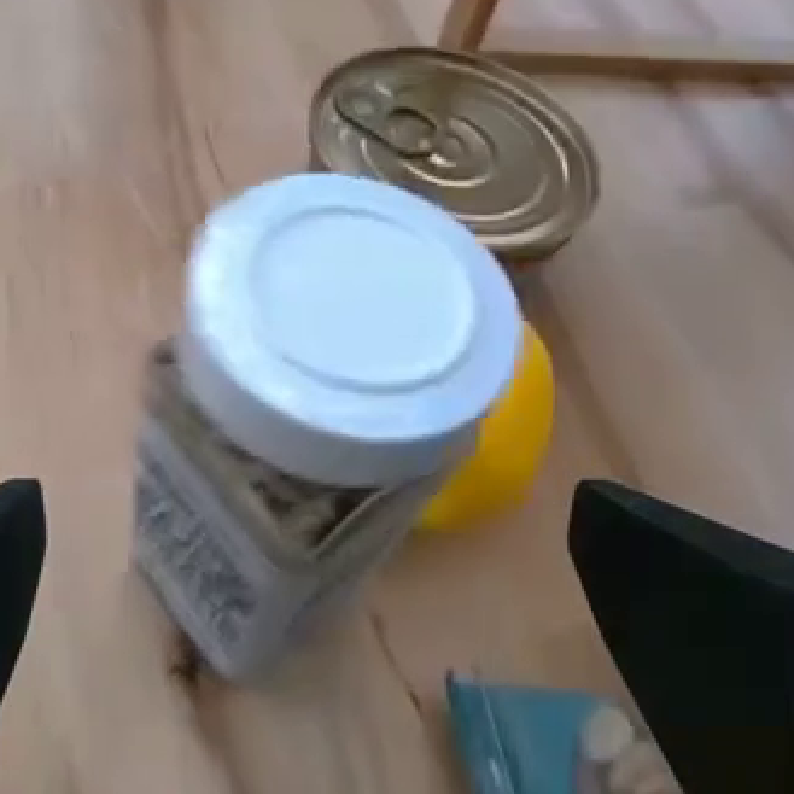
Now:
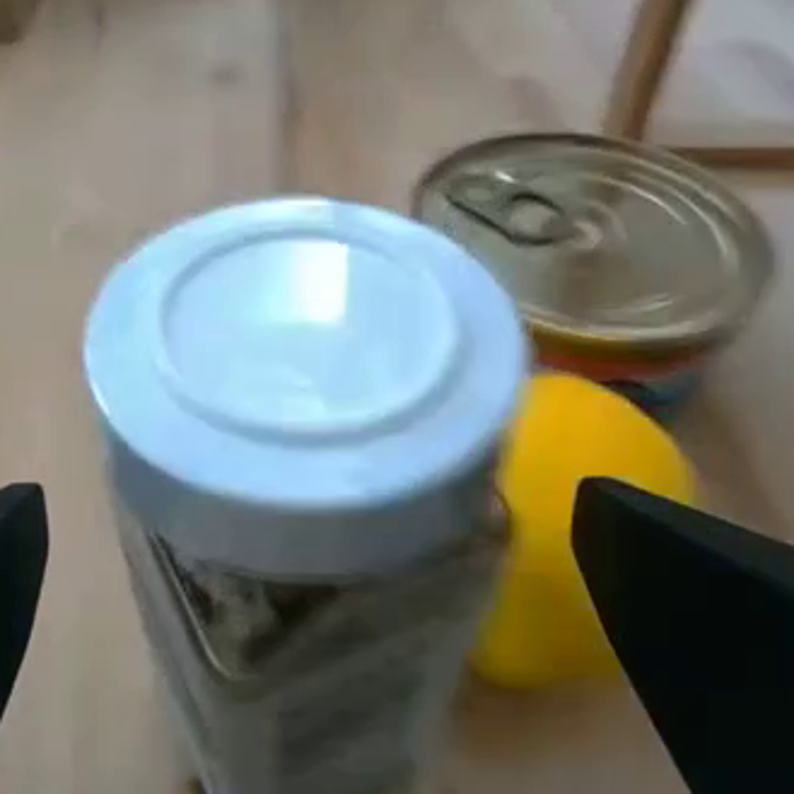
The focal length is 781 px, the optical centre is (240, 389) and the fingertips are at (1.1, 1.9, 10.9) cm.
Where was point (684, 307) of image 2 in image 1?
[528, 217]
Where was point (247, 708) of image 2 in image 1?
[297, 579]
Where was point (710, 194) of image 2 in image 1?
[552, 114]
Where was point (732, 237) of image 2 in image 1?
[568, 154]
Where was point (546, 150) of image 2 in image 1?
[418, 66]
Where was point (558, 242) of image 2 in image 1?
[432, 156]
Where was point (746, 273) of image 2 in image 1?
[578, 188]
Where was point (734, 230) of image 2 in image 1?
[569, 148]
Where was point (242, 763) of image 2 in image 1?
[270, 619]
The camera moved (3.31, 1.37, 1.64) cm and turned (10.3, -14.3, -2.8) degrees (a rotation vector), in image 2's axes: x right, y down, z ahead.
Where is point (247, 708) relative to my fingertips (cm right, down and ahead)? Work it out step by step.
In image 1: (297, 579)
Lens distortion: small
Without the rotation = (297, 579) rotated by (-10.3, 14.3, 2.8) degrees = (498, 760)
Disparity in x = 498 − 247 = 251 px
Pixels from centre = 498 − 240 = 258 px
Depth = (focal length × move right − pixels from centre × move ahead) / disparity = (781 × 3.31 − 258 × 1.64) / 251 = (2585.11 − 423.12) / 251 = 2161.99 / 251 = 8.6 cm
Right of the camera = (x − centre x) × depth / focal length = (247 − 240) × 8.6 / 781 = 0.1 cm
Down from the camera = (y − centre y) × depth / focal length = (708 − 389) × 8.6 / 781 = 3.5 cm
Offset = (right, down, depth) − fingertips = (0.1, 3.5, 8.6) − (1.1, 1.9, 10.9) = (-1.0, 1.6, -2.3) cm
Between the fingers? maybe
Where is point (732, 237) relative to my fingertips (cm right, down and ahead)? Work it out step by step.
In image 1: (568, 154)
Lens distortion: small
Without the rotation = (568, 154) rotated by (-10.3, 14.3, 2.8) degrees = (821, 300)
Disparity in x = 821 − 732 = 89 px
Pixels from centre = 821 − 240 = 581 px
Depth = (focal length × move right − pixels from centre × move ahead) / disparity = (781 × 3.31 − 581 × 1.64) / 89 = (2585.11 − 952.84) / 89 = 1632.27 / 89 = 18.3 cm
Right of the camera = (x − centre x) × depth / focal length = (732 − 240) × 18.3 / 781 = 11.5 cm
Down from the camera = (y − centre y) × depth / focal length = (237 − 389) × 18.3 / 781 = -3.6 cm
Offset = (right, down, depth) − fingertips = (11.5, -3.6, 18.3) − (1.1, 1.9, 10.9) = (10.4, -5.5, 7.4) cm
Between the fingers? no
